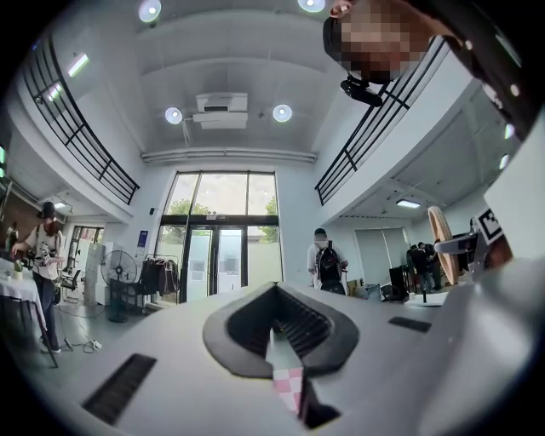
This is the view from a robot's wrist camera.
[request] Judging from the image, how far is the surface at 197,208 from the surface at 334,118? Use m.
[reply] 4.69 m.
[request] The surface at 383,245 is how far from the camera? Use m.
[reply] 3.66 m.
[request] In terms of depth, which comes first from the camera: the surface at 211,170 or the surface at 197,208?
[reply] The surface at 197,208.
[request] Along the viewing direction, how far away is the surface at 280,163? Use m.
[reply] 4.22 m.
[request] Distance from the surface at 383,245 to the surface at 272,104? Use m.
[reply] 6.00 m.
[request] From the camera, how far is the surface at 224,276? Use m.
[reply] 2.91 m.
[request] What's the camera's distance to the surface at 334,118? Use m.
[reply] 2.83 m.
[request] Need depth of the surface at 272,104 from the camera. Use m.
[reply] 3.17 m.
